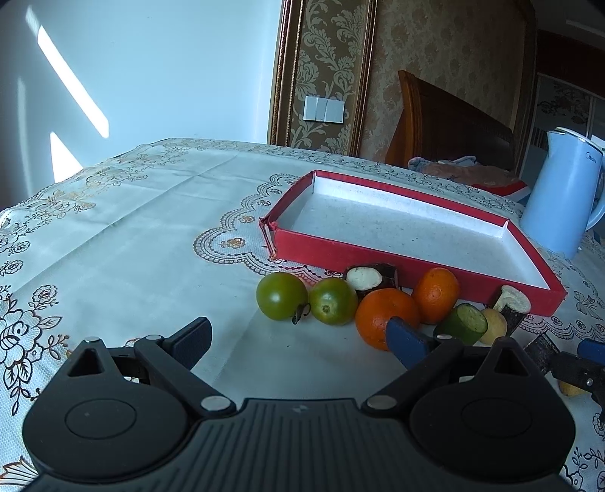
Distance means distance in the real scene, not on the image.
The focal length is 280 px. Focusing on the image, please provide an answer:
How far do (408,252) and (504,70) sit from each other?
2531 mm

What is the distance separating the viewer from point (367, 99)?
3.382ft

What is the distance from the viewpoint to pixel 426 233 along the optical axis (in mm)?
335

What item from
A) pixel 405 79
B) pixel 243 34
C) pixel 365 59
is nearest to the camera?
pixel 243 34

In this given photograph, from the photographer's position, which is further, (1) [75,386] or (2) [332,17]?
(2) [332,17]

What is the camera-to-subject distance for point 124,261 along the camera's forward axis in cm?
22.1

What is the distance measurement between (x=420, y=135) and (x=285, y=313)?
4.148 ft

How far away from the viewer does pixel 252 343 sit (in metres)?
0.17

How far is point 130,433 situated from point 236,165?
493mm

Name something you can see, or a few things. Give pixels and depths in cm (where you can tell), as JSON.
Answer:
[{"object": "oranges", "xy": [385, 316]}, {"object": "pale blue-white wall", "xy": [125, 76], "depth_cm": 61.0}, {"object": "green tomatoes", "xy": [282, 301], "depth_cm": 17.9}]

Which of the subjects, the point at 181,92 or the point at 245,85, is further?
the point at 245,85

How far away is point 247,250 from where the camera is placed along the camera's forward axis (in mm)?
263

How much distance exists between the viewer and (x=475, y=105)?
1505mm

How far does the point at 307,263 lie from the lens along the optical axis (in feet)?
0.80

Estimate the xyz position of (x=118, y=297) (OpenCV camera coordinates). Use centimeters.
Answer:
(-13.8, 3.5, 18.3)

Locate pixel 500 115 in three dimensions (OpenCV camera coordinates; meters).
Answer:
(1.727, -1.171, 1.763)

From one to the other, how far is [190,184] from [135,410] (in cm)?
39.1

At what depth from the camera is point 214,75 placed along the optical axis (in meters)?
0.74
